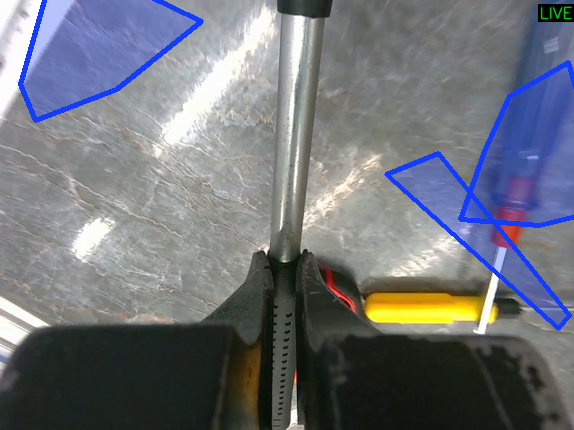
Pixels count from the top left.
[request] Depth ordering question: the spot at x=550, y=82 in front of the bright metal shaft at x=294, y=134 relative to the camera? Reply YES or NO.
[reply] NO
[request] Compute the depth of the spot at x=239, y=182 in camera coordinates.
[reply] 7.9 inches
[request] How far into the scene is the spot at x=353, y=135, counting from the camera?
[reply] 7.3 inches
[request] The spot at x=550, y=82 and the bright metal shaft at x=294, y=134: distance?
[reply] 5.2 inches
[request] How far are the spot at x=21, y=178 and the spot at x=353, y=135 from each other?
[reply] 7.6 inches
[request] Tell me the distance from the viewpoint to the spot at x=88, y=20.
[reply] 6.4 inches
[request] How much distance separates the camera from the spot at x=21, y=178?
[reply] 8.0 inches
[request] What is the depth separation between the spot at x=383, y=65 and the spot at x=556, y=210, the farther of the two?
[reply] 1.4 inches
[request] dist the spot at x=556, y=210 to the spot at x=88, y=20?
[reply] 10.6 inches
